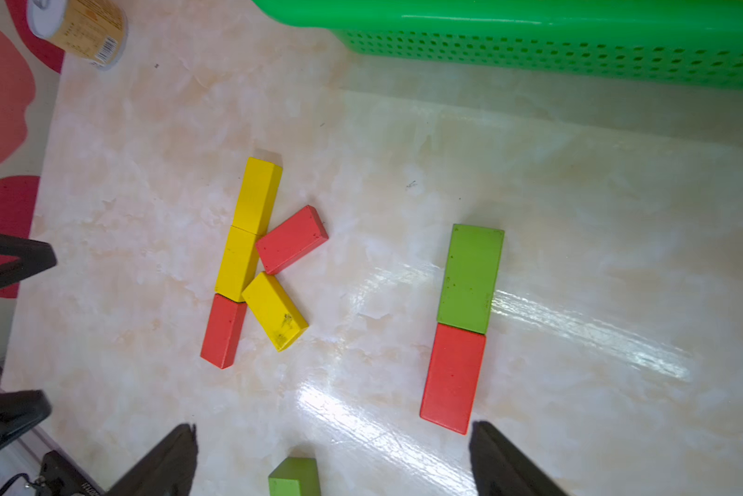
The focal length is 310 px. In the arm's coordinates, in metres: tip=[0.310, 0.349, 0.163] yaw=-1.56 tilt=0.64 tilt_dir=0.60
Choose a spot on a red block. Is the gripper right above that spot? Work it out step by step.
Red block: pixel (454, 377)
Where the gripper would land: (408, 347)
Gap right in the image ~ 0.033 m
Gap up in the image ~ -0.009 m
Image right, in the arm's axes = (cos(yaw), sin(yaw)) = (cos(-1.56), sin(-1.56)) = (0.011, -1.000)
Image up, in the arm's axes = (-sin(yaw), cos(yaw)) = (1.000, 0.011)
Move = gap right * image right + gap up * image up = 0.033 * (0.011, -1.000) + (-0.009) * (1.000, 0.011) = (-0.009, -0.033) m
Target = tip + move = (0.310, 0.349) + (-0.009, -0.033) = (0.301, 0.316) m
Distance to move = sqrt((-0.009)**2 + (-0.033)**2) = 0.034 m
Lined up (within 0.02 m)? 0.034 >= 0.02, so no
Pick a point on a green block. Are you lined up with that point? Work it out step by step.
Green block: pixel (471, 280)
Where the gripper would land: (408, 347)
Gap right in the image ~ 0.044 m
Gap up in the image ~ 0.048 m
Image right, in the arm's axes = (cos(yaw), sin(yaw)) = (cos(-1.56), sin(-1.56)) = (0.011, -1.000)
Image up, in the arm's axes = (-sin(yaw), cos(yaw)) = (1.000, 0.011)
Move = gap right * image right + gap up * image up = 0.044 * (0.011, -1.000) + 0.048 * (1.000, 0.011) = (0.048, -0.043) m
Target = tip + move = (0.310, 0.349) + (0.048, -0.043) = (0.358, 0.306) m
Distance to move = sqrt(0.048**2 + (-0.043)**2) = 0.064 m
Lined up (within 0.02 m)? 0.064 >= 0.02, so no
